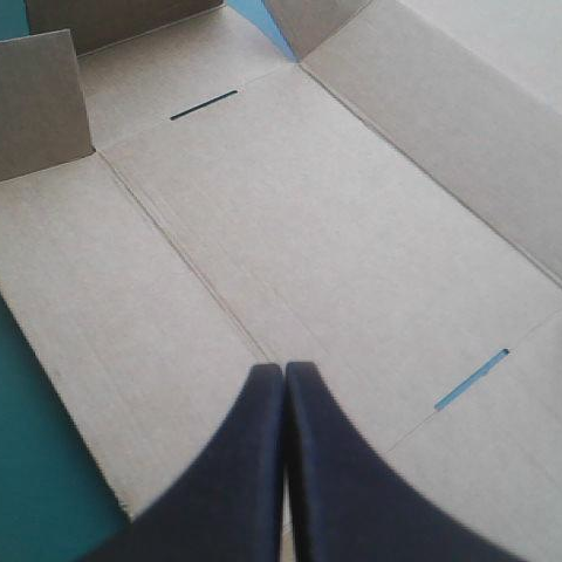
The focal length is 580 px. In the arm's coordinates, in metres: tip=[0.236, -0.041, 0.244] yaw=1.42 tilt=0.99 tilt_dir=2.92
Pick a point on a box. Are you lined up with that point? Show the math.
Box: at (354, 234)
Going straight down, the gripper lands at: (250, 551)
Offset right in the picture ≈ 0.066 m
Offset up in the picture ≈ 0.184 m
Picture right, in the arm's axes = (cos(yaw), sin(yaw)) = (cos(1.42), sin(1.42)) = (0.150, 0.989)
Picture up, in the arm's axes = (-sin(yaw), cos(yaw)) = (-0.989, 0.150)
Move = offset right × picture right + offset up × picture up = 0.066 × (0.150, 0.989) + 0.184 × (-0.989, 0.150) = (-0.172, 0.093) m
New position = tip + move = (0.236, -0.041) + (-0.172, 0.093) = (0.064, 0.052) m
Distance to move = √((-0.172)² + 0.093²) = 0.196 m
Lined up (within 0.02 m)? 0.196 ≥ 0.02, so no
